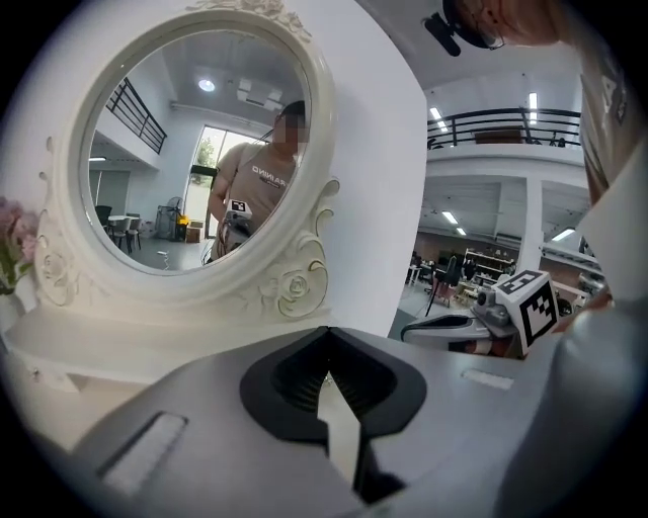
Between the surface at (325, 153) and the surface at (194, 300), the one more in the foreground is the surface at (194, 300).
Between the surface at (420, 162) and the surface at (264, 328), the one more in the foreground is the surface at (264, 328).
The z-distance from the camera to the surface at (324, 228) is 0.321m.
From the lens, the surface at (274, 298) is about 0.292m away.
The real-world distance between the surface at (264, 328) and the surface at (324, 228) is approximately 0.248m.
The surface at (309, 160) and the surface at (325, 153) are 0.038m apart.
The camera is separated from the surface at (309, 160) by 0.262m.
